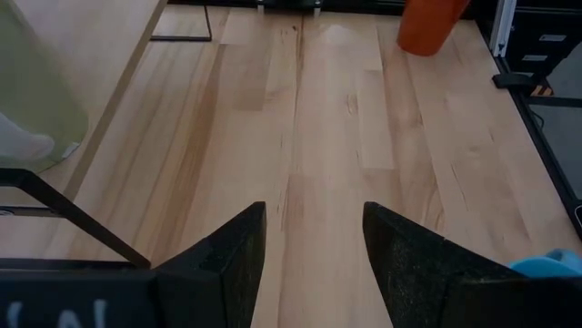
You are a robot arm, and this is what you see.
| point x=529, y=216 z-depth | 0.344 meters |
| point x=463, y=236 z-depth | 0.331 meters |
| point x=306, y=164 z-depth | 0.378 meters |
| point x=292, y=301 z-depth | 0.291 meters |
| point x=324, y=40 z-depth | 0.518 meters |
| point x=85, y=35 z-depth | 0.279 meters |
